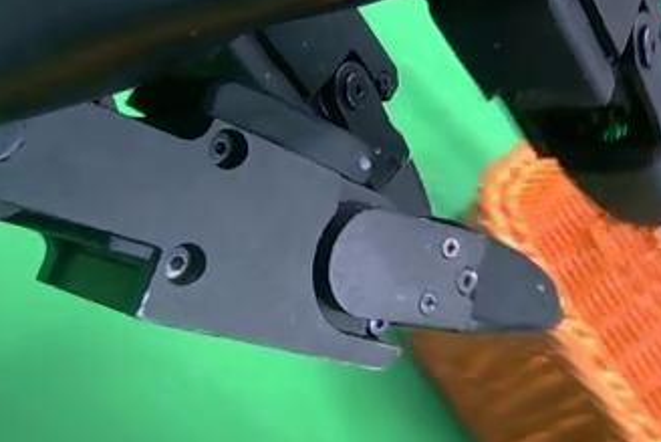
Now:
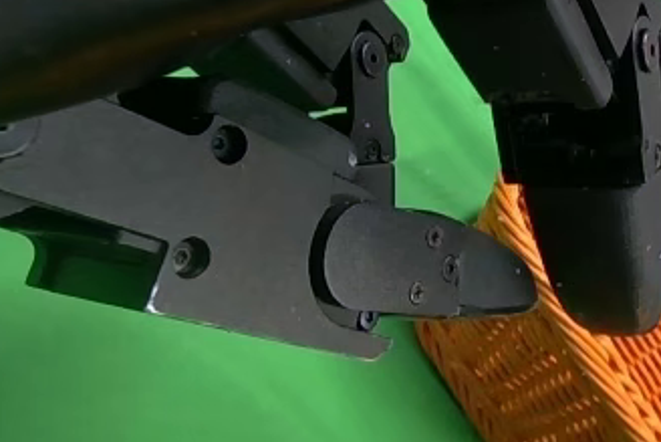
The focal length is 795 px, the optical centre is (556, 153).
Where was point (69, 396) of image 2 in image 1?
[56, 418]
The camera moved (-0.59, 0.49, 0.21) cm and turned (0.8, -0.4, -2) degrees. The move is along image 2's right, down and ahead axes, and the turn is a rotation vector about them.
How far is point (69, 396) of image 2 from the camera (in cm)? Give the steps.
In image 1: (56, 418)
Lens distortion: too large to triangulate
Depth by eye ~ 22.2 cm
